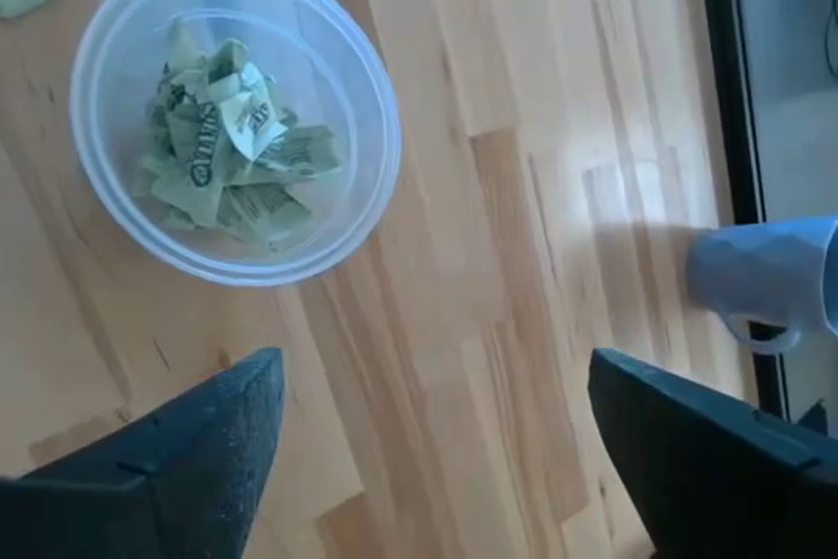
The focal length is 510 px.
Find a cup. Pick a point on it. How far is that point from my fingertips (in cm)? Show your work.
Where the fingertips would meet: at (444, 367), depth ≈ 10.9 cm
Cup: at (779, 272), depth ≈ 36.1 cm
Ahead = object depth - fingertip depth = 36.1 - 10.9 = 25.2 cm
Right of the fingertips ≈ 26.7 cm
Down from the fingertips ≈ -2.5 cm
Straight-line distance = √(ahead² + right² + down²) = √(25.2² + 26.7² + (-2.5)²) = 36.8 cm
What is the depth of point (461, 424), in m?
0.32
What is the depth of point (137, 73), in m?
0.17
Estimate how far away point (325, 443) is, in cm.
27.7
